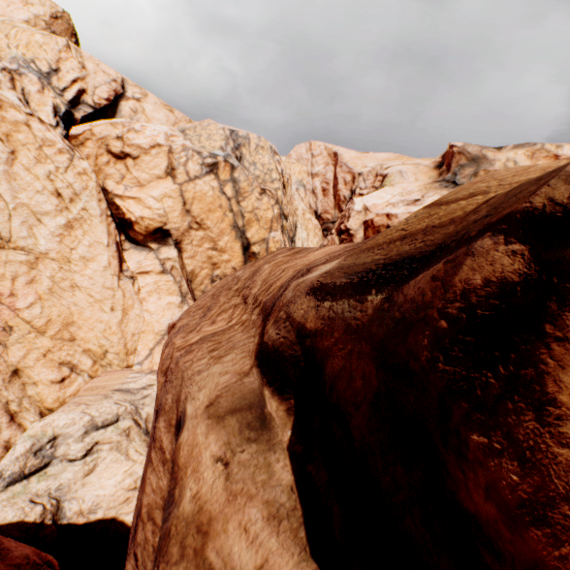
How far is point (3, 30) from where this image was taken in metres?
21.5

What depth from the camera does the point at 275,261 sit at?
701 centimetres

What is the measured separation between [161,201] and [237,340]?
22568mm

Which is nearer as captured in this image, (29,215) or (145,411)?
(145,411)

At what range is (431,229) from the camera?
9.29 feet

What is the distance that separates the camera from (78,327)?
61.5 feet

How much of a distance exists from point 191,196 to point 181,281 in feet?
24.1

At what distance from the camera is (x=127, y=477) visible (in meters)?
13.9

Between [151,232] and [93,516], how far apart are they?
18099mm

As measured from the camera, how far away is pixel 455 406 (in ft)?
4.32

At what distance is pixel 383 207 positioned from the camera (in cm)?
3280

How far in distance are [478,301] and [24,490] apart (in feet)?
56.6

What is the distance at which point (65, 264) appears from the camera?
19372 mm

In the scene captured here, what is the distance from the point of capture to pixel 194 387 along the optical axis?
5092 millimetres

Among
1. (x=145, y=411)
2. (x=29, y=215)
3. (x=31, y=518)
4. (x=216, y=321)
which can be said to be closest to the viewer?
(x=216, y=321)

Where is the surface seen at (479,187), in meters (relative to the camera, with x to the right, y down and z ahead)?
(1.82, -0.91, 2.87)

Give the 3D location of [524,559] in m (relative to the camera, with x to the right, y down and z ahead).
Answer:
(0.80, 0.91, 1.02)

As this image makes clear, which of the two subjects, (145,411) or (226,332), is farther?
(145,411)

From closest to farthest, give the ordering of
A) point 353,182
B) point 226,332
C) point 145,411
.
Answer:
1. point 226,332
2. point 145,411
3. point 353,182

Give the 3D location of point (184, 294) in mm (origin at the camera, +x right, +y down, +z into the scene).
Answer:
(-7898, 701, 24566)

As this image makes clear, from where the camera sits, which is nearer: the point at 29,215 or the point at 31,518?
the point at 31,518

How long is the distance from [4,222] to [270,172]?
74.1ft

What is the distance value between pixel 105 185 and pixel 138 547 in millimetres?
24829
